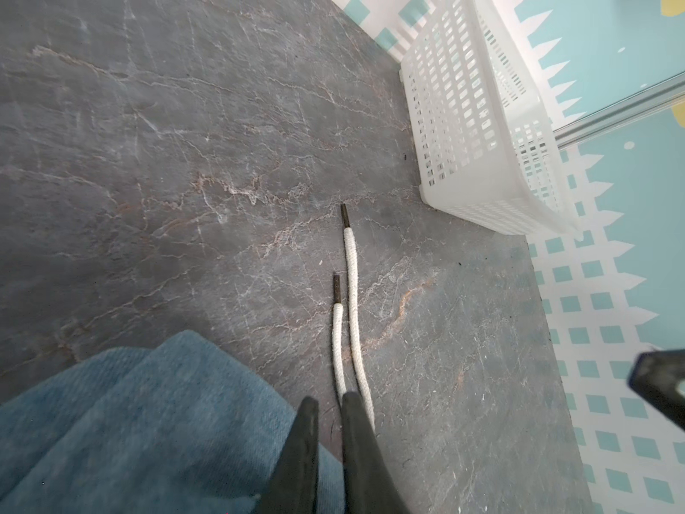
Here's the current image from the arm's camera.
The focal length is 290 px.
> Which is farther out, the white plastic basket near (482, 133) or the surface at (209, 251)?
white plastic basket near (482, 133)
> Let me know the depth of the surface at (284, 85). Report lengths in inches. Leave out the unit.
8.9
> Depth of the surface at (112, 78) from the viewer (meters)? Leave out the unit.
0.148
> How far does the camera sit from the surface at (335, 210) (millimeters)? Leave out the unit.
243
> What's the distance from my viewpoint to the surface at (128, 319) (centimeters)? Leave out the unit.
14.6
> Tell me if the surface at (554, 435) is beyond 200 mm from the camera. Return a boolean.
true
